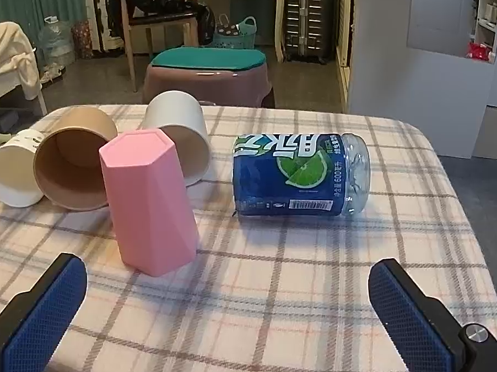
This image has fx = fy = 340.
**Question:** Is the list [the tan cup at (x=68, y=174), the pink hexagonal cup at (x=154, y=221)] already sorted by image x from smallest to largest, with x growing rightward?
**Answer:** Yes

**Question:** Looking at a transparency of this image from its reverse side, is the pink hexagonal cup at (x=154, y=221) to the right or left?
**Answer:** Right

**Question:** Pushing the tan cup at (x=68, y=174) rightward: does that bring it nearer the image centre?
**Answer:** Yes

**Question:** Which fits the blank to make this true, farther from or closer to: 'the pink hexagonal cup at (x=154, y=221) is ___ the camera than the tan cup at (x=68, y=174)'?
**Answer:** Closer to

